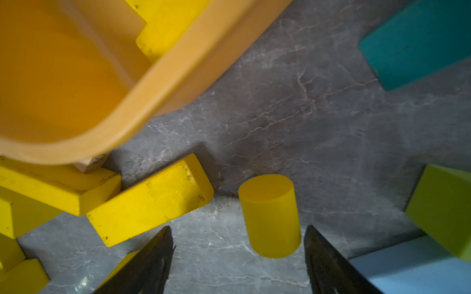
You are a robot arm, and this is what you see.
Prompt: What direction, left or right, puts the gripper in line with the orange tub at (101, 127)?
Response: Left.

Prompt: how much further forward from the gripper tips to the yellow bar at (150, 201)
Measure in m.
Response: 0.016m.

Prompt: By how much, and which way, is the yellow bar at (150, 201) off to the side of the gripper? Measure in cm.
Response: 5.5cm left.

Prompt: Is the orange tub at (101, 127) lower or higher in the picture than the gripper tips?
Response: Higher.

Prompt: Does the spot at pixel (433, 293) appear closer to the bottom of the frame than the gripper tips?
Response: Yes.

